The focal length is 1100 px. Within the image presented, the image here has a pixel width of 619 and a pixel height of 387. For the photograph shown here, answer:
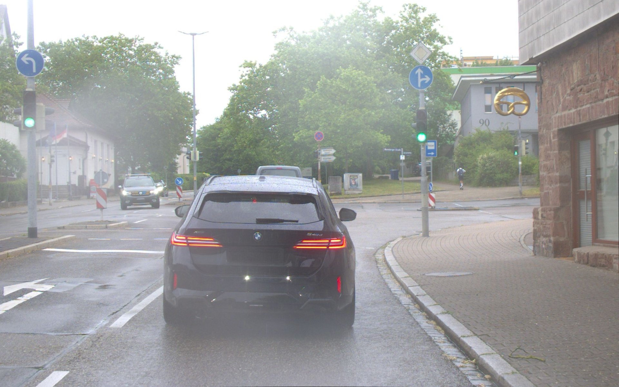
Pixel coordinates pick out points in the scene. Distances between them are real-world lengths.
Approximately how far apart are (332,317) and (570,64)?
895 centimetres

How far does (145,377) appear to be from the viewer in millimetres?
9640

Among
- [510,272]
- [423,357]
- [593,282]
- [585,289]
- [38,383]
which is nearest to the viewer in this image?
[38,383]

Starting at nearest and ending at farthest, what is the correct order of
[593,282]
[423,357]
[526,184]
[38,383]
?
[38,383] < [423,357] < [593,282] < [526,184]

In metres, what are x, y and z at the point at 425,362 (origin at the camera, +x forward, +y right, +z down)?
(9.55, 1.02, 1.48)

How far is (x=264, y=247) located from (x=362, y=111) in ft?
220

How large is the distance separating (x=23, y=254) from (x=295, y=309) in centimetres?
1083

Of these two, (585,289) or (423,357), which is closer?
(423,357)

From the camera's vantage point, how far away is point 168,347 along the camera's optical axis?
9.85m

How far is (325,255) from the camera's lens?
993 centimetres

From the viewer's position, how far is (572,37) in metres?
16.3

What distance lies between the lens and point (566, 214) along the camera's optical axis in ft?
57.4

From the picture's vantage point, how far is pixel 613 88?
15246mm

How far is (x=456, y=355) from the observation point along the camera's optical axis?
9.70m

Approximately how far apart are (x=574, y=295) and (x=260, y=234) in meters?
4.68

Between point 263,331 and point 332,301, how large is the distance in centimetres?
68

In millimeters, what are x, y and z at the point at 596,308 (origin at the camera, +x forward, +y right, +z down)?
(11471, 3007, 1230)

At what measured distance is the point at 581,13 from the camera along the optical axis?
621 inches

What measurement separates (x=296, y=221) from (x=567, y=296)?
4.20 meters

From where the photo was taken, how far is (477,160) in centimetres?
7995

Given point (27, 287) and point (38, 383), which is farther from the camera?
point (27, 287)

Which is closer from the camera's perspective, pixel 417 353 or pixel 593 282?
pixel 417 353

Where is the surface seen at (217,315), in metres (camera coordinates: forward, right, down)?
(9.94, -0.81, 1.13)
